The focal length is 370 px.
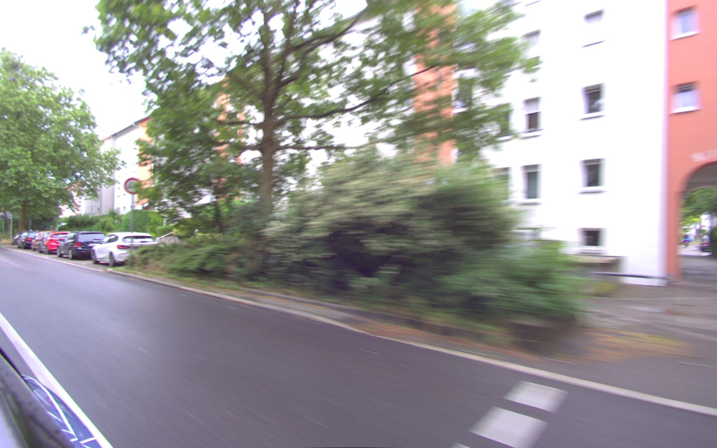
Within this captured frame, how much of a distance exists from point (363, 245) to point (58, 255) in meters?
22.7

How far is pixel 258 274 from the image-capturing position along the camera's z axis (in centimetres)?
848

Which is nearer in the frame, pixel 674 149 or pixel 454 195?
pixel 454 195

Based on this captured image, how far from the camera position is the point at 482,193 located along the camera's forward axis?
200 inches

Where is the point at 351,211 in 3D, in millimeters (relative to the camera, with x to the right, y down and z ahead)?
(-22, -166, 5884)

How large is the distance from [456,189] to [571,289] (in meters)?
2.24

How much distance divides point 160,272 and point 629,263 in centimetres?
1531

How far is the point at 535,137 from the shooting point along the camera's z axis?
14835 millimetres

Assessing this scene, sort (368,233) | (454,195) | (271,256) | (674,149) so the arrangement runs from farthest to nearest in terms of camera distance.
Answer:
1. (674,149)
2. (271,256)
3. (368,233)
4. (454,195)

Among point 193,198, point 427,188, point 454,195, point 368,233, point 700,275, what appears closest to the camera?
point 427,188

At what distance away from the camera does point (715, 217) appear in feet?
89.1

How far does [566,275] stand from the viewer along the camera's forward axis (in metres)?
5.03

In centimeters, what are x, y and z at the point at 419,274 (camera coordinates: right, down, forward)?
(116, 88, 644)

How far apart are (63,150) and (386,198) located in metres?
47.5

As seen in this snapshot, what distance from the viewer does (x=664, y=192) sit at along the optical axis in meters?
12.2

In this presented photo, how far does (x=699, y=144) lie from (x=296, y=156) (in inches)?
559

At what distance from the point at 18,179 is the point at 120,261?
2886 centimetres

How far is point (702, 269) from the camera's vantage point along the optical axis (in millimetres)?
17313

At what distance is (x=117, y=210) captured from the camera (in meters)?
51.3

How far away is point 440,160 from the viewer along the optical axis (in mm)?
5788

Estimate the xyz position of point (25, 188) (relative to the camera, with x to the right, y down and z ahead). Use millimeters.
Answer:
(-29696, -2999, 33815)

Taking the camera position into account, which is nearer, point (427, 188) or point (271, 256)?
point (427, 188)
